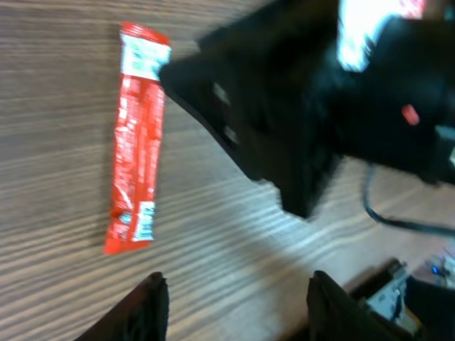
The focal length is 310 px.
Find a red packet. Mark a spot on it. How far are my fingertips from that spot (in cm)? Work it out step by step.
Where the fingertips would meet: pixel (236, 284), depth ≈ 9.5 cm
Red packet: pixel (146, 49), depth ≈ 20.2 cm
Forward = object depth − fingertip depth = 20.2 − 9.5 = 10.7 cm
Right of the fingertips ≈ -6.0 cm
Down from the fingertips ≈ -11.5 cm
Total distance = √(forward² + right² + down²) = √(10.7² + (-6.0)² + (-11.5)²) = 16.8 cm
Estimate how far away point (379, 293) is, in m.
0.43
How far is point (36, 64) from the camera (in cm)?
17.4
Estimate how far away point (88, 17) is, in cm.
18.4
